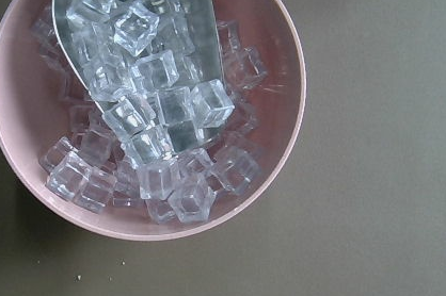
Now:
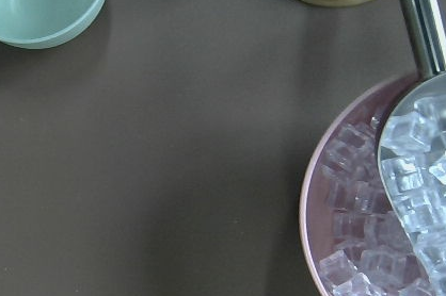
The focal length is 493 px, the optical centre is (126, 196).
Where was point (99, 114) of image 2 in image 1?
out of view
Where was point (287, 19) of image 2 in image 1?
out of view
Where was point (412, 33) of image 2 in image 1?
out of view
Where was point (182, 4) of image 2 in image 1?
out of view
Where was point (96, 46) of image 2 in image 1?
out of view
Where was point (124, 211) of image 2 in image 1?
out of view
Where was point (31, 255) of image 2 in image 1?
out of view
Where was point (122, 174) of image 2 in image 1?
out of view
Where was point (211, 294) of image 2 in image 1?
out of view
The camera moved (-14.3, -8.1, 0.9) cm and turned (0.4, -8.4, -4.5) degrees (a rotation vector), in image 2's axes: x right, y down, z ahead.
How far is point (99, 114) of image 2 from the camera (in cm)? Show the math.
Same point in image 1: out of view, so can't triangulate
Estimated depth ≈ 43.6 cm
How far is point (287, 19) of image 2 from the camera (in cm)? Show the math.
Same point in image 1: out of view, so can't triangulate
Estimated depth ≈ 42.0 cm
